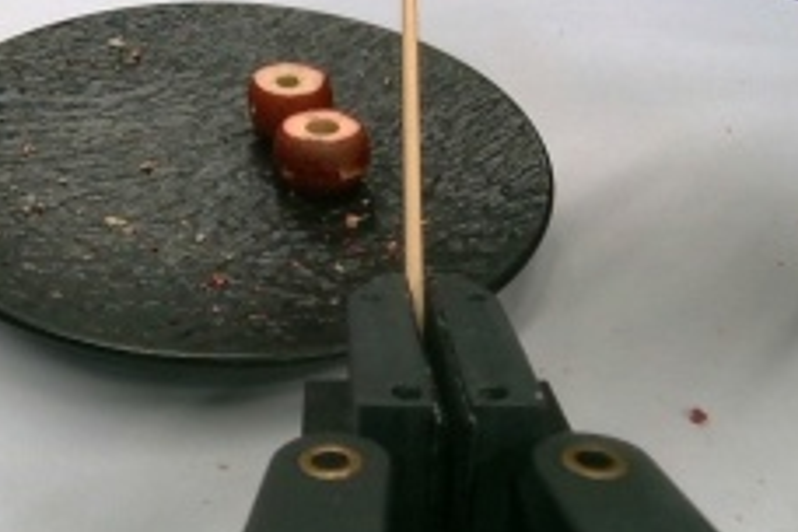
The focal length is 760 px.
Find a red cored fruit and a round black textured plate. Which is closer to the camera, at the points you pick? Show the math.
Red cored fruit: at (292, 89), depth ≈ 26.4 cm
Round black textured plate: at (89, 201), depth ≈ 23.5 cm
Compare the depths: 23.5 < 26.4
Answer: round black textured plate
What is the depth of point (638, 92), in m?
0.35
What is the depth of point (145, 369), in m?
0.20
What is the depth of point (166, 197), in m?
0.24
